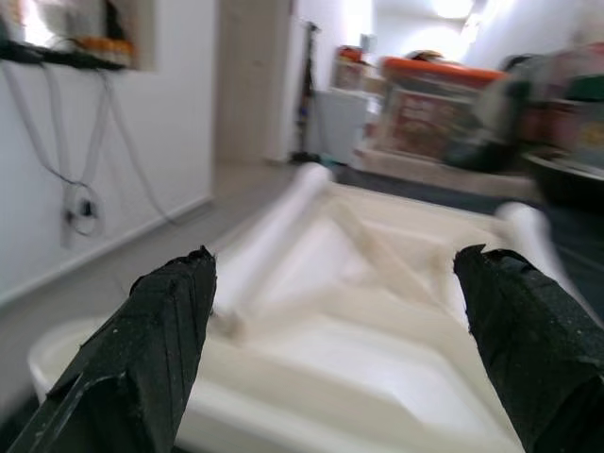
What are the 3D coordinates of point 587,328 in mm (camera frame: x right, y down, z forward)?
(49, 18, 65)

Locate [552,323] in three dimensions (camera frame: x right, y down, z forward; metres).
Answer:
(0.045, 0.018, 0.068)

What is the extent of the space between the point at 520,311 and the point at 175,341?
69 millimetres

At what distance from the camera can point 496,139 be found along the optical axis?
112.6 cm

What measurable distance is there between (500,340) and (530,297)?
0.01m

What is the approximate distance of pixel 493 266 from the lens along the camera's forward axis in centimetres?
8.9

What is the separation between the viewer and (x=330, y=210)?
54.6 centimetres

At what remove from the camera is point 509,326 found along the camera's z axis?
0.258ft

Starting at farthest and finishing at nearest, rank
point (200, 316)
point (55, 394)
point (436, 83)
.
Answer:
point (436, 83) → point (200, 316) → point (55, 394)

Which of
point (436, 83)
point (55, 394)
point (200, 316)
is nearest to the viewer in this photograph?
point (55, 394)

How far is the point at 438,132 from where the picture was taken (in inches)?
46.39

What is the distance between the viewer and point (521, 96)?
109.7 centimetres

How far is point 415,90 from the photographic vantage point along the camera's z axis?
1.17 metres

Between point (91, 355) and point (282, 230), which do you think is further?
point (282, 230)

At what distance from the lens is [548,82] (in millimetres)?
1101

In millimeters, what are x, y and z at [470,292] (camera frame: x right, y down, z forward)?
(43, 18, 98)

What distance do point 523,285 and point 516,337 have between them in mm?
11

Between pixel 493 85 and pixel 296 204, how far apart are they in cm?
92.2

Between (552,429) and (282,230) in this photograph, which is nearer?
(552,429)

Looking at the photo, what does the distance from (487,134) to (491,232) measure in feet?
2.33

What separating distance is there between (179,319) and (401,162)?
3.937ft

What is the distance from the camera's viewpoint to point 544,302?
7.2cm
